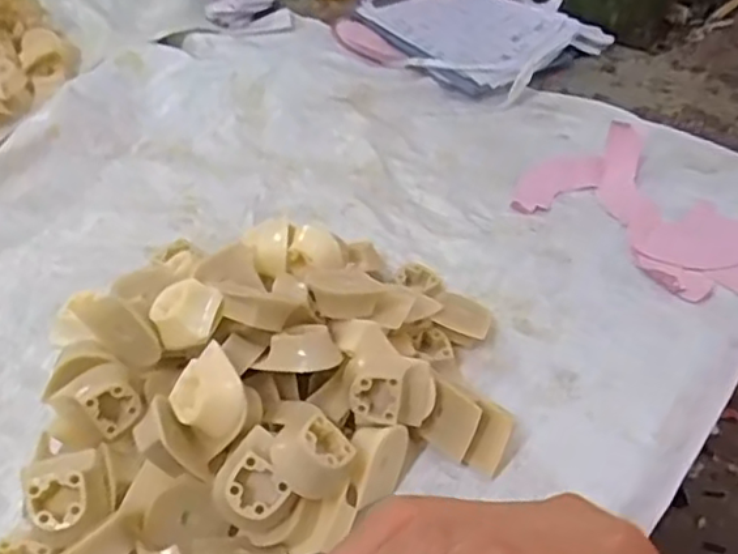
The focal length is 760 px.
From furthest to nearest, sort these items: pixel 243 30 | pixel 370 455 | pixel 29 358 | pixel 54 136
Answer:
pixel 243 30 → pixel 54 136 → pixel 29 358 → pixel 370 455

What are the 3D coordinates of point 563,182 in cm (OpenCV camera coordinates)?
(17.4, -8.1, 69.1)

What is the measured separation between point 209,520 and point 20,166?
1.225 ft

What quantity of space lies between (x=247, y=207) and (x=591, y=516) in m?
0.500

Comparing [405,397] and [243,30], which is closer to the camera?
[405,397]

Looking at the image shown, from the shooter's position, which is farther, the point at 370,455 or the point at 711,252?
the point at 711,252

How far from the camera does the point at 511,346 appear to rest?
53.5 centimetres

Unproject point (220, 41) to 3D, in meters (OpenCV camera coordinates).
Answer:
(-0.152, -0.236, 0.819)

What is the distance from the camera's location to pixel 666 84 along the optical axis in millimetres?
824

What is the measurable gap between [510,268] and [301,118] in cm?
26.6

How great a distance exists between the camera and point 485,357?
20.73 inches

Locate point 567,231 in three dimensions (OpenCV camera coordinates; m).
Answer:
(0.163, -0.034, 0.630)

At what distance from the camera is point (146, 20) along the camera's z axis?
91.0cm

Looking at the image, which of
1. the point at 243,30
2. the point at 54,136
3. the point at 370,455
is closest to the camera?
the point at 370,455

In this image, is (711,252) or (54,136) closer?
(711,252)

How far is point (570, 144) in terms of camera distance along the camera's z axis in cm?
72.9

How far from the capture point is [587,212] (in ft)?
2.140

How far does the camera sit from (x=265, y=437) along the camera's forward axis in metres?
0.395

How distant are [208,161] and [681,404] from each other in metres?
0.455

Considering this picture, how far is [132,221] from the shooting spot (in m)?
0.640

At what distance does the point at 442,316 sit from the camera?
524mm

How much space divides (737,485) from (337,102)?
979mm
